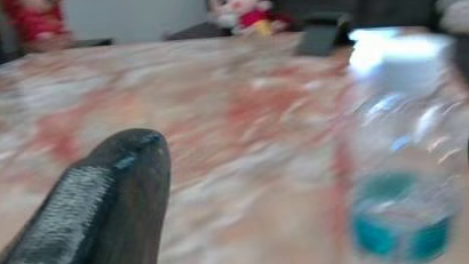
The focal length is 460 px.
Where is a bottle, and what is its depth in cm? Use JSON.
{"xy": [400, 208], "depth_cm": 20.3}
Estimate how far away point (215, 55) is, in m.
0.861
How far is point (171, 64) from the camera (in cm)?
83.1
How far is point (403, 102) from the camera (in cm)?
19.2
